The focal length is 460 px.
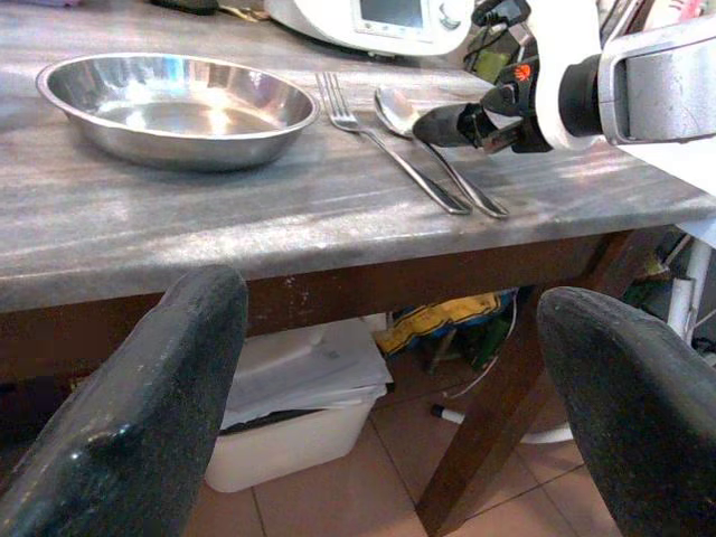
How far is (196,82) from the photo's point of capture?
1.062ft

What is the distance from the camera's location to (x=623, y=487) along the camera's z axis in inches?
2.82

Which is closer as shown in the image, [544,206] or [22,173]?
[22,173]

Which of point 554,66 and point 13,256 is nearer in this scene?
point 13,256

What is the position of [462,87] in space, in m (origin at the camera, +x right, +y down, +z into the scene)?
(0.129, -0.230, 0.580)

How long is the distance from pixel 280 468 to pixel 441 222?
0.720 metres

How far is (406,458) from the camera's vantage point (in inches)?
36.32

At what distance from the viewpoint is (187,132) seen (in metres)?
0.296

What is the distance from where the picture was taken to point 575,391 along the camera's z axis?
0.281ft

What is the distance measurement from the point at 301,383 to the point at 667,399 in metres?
0.691

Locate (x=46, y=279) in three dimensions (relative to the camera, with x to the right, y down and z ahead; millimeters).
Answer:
(-127, 5, 178)

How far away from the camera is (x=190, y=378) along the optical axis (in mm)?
69

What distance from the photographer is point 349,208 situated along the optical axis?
26.5cm

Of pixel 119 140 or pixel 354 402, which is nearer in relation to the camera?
pixel 119 140

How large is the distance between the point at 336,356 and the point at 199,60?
549mm

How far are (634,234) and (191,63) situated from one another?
38.5cm

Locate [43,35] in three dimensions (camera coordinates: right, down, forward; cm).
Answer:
(-30.4, -22.0, 42.6)

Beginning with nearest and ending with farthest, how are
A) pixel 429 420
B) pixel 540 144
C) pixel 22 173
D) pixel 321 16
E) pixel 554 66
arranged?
pixel 22 173, pixel 554 66, pixel 540 144, pixel 321 16, pixel 429 420

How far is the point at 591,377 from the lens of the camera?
8.0 centimetres

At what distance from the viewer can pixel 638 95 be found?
0.227 meters

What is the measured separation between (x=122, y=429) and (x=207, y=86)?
12.66 inches

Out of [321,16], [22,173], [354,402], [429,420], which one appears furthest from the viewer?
[429,420]

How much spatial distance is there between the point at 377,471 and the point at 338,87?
0.733m
